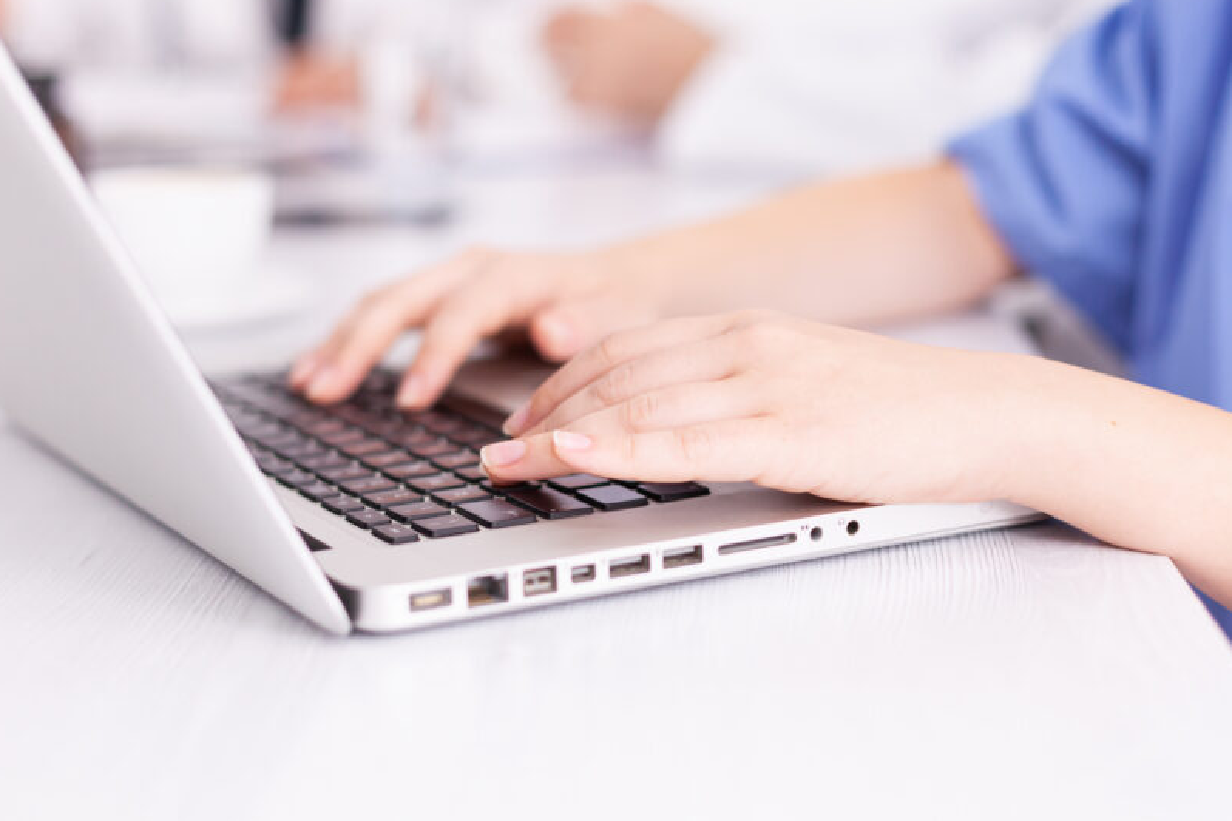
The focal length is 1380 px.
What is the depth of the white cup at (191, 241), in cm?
77.6
